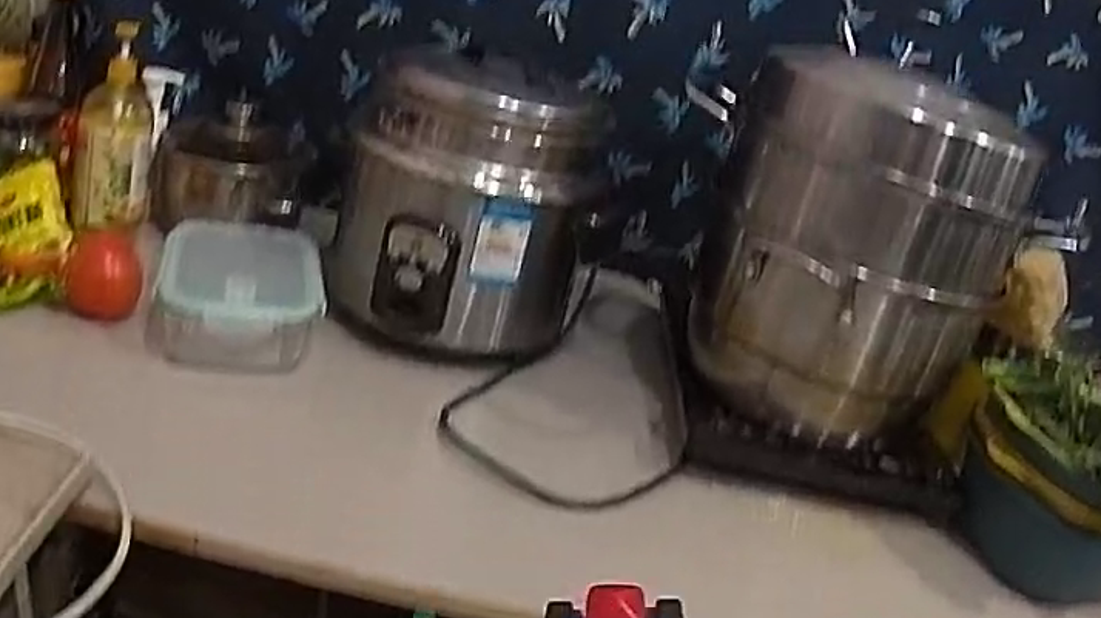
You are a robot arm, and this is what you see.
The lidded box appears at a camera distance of 76.2 centimeters.
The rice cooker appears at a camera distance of 80.7 centimeters.
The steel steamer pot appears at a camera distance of 74.7 centimeters.
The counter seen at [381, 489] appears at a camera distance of 68.9 centimeters.
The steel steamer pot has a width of 25.6 centimeters.
